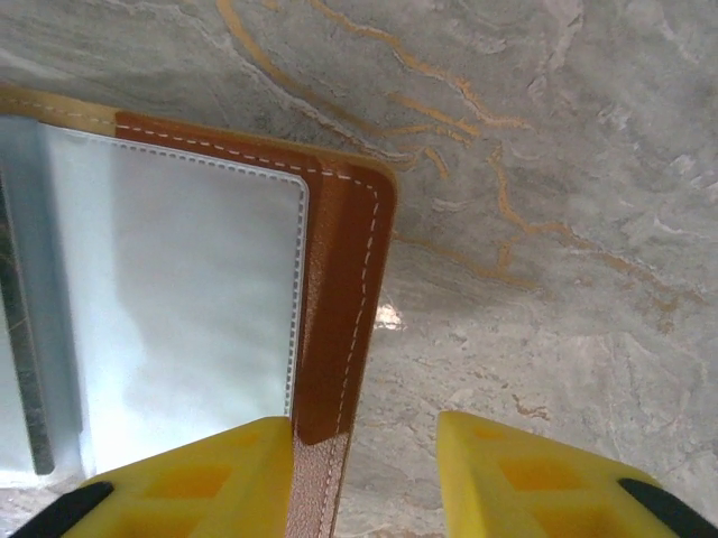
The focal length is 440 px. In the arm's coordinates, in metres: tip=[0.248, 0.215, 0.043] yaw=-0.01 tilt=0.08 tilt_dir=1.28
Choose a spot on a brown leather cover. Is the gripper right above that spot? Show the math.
Brown leather cover: at (352, 189)
Spot straight below the gripper: (365, 433)
Error right in the picture ~ -0.001 m
Error up in the picture ~ 0.052 m
Picture right, in the arm's axes = (cos(yaw), sin(yaw)) = (cos(-0.01), sin(-0.01)) = (1.000, -0.010)
Picture up, in the arm's axes = (-sin(yaw), cos(yaw)) = (0.010, 1.000)
Move = error right * picture right + error up * picture up = -0.001 * (1.000, -0.010) + 0.052 * (0.010, 1.000) = (0.000, 0.052) m
Goal = tip + move = (0.248, 0.215) + (0.000, 0.052) = (0.248, 0.267) m
Distance to move = sqrt(0.000**2 + 0.052**2) = 0.052 m
Lined up (within 0.02 m)? 0.052 >= 0.02, so no
